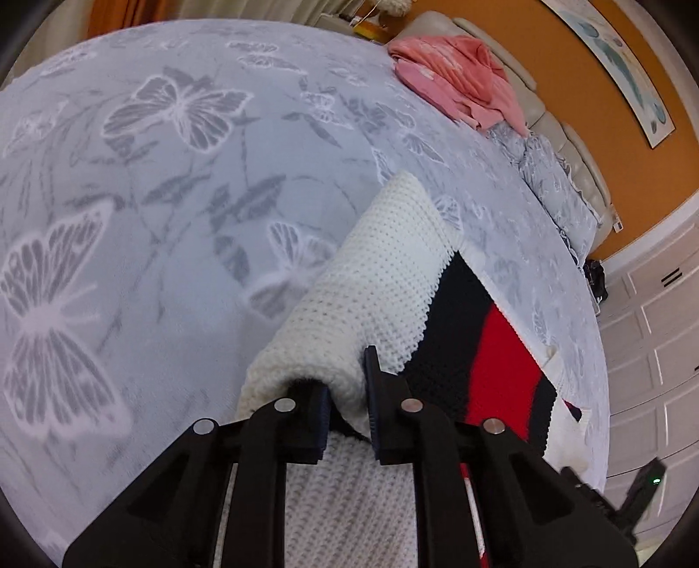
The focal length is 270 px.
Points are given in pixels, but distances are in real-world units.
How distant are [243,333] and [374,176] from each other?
0.610ft

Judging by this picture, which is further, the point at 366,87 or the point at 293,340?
the point at 366,87

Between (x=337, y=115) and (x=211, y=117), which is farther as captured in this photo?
(x=337, y=115)

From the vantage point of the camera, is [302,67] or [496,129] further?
[496,129]

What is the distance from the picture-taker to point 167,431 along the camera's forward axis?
78 mm

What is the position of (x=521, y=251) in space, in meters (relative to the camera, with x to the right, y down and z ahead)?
(0.309, -0.058, 0.407)

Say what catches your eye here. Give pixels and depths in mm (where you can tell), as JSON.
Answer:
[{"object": "crumpled pink fleece garment", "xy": [458, 79], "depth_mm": 791}, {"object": "plush grey bedspread", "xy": [183, 183], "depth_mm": 129}, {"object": "cream padded headboard", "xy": [563, 144]}]

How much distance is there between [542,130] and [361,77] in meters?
1.348

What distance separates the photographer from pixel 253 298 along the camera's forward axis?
0.414 feet

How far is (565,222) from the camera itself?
96.2 centimetres

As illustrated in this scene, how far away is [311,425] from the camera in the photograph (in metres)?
0.070

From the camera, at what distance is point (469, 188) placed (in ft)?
1.274

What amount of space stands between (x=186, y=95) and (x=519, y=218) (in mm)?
660

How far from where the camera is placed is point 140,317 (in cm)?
9.1

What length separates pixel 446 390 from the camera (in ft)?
0.457

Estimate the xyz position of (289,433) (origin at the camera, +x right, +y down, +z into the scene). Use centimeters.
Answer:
(-1.7, 4.2, 6.7)

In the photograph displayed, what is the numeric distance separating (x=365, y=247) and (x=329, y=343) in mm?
65

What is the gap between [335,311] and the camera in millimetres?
114
